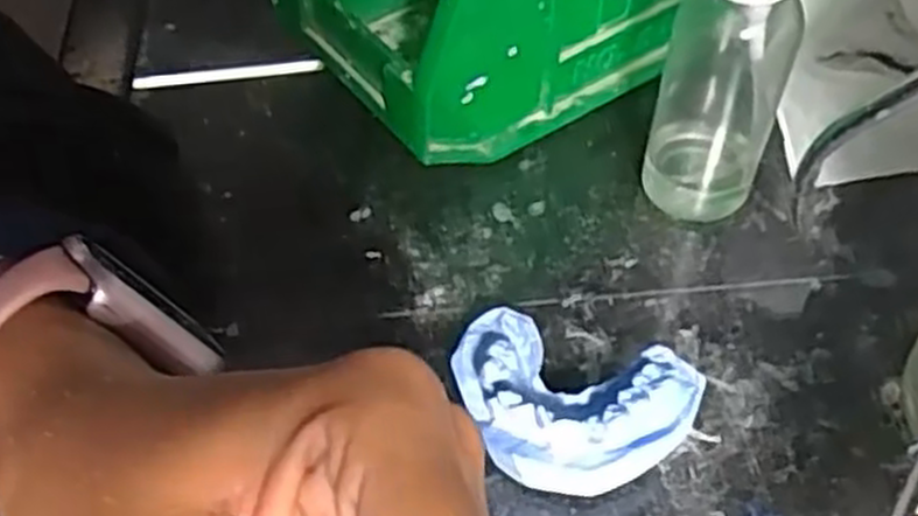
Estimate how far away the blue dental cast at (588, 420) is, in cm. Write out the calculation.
Endpoints: (450, 367), (693, 429)
Real size ≈ 6.8 cm
Size in pixels = √((693 - 450)² + (429 - 367)²) = 251 px
Focal length ≈ 930 px
Depth = focal length · real size / size in pixels = 930 · 6.8 / 251 = 25.2 cm
